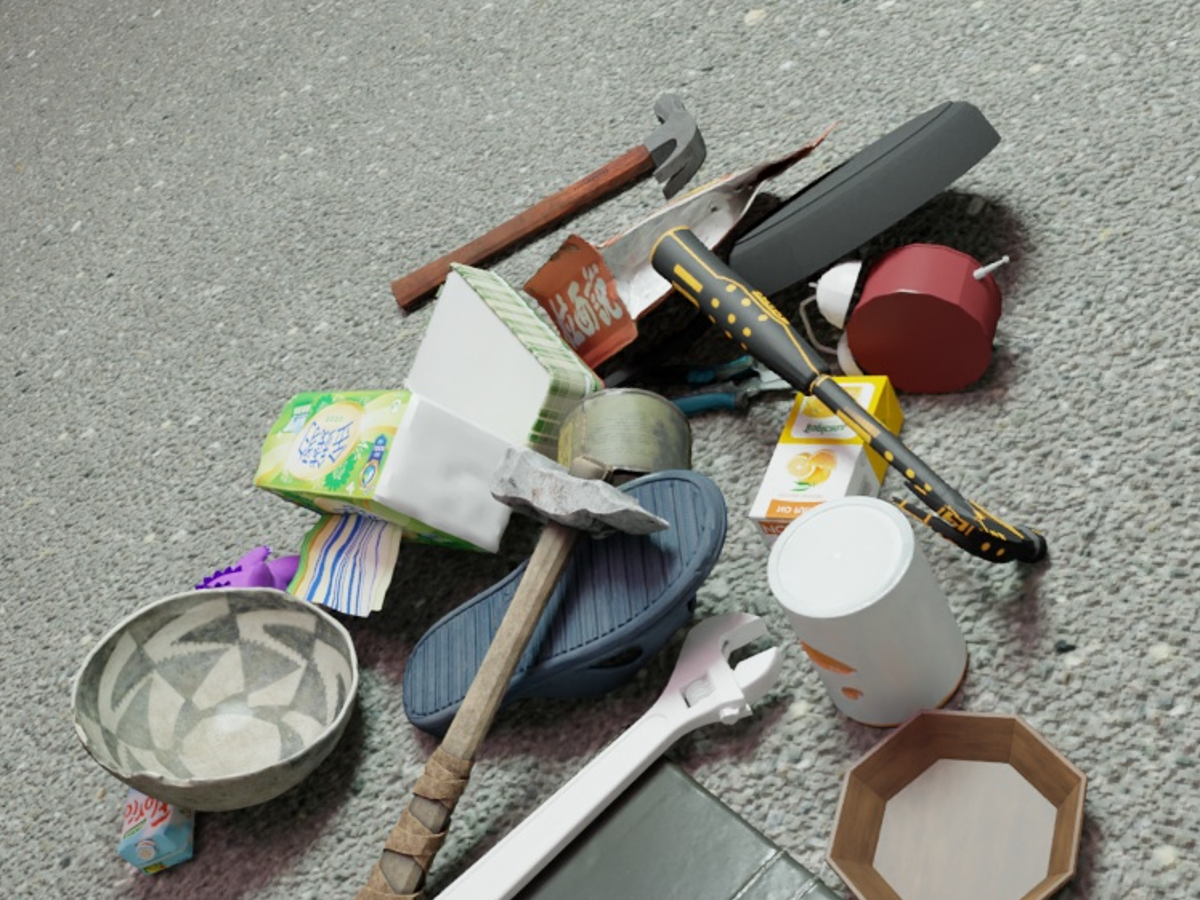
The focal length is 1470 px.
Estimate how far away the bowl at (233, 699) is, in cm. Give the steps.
Edge pixels: (72, 699), (357, 699)
Real span: about 18.7 cm
Apparent span = 357 - 72 = 285 px
Distance = focal length * real span / apparent span = 1470 * 18.7 / 285 = 96.5 cm
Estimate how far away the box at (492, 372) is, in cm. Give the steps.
Edge pixels: (437, 298), (601, 388)
Real span: about 13.7 cm
Apparent span = sqrt((601 - 437)^2 + (388 - 298)^2) = 187 px
Distance = focal length * real span / apparent span = 1470 * 13.7 / 187 = 107.7 cm
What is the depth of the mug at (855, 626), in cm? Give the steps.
Edge pixels: (820, 504), (917, 714)
Real span: about 12.6 cm
Apparent span = sqrt((917 - 820)^2 + (714 - 504)^2) = 231 px
Distance = focal length * real span / apparent span = 1470 * 12.6 / 231 = 80.2 cm
